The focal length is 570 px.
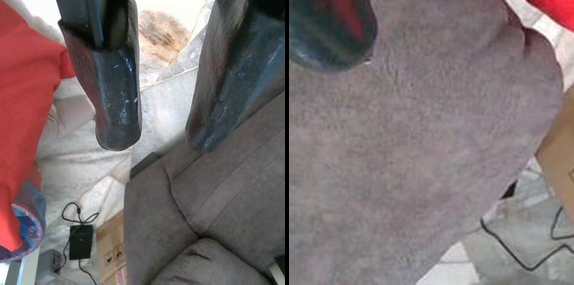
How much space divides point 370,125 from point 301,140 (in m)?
0.029

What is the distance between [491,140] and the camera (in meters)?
0.292

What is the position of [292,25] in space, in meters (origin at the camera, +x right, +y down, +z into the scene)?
(-0.018, -0.016, 0.078)

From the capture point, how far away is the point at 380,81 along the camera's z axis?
249 mm

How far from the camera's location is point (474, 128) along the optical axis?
0.922 feet

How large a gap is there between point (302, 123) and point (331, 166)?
0.026m

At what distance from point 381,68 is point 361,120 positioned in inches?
0.98

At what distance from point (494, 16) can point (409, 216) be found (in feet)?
0.361

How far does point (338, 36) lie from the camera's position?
87mm

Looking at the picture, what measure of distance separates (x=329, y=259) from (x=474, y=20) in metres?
0.138

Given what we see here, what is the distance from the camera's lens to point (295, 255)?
0.965 ft

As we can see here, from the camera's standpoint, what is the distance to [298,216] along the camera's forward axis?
0.279 m

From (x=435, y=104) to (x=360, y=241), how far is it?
84 mm

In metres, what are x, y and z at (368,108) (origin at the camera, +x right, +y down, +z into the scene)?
(-0.026, -0.015, 0.254)

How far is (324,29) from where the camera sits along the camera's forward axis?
0.083 metres

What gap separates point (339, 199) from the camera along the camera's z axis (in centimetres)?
27.8

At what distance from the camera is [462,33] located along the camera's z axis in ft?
0.858

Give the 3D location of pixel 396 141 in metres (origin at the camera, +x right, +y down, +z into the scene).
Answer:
(-0.015, -0.001, 0.267)

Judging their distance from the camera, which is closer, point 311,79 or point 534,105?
point 311,79
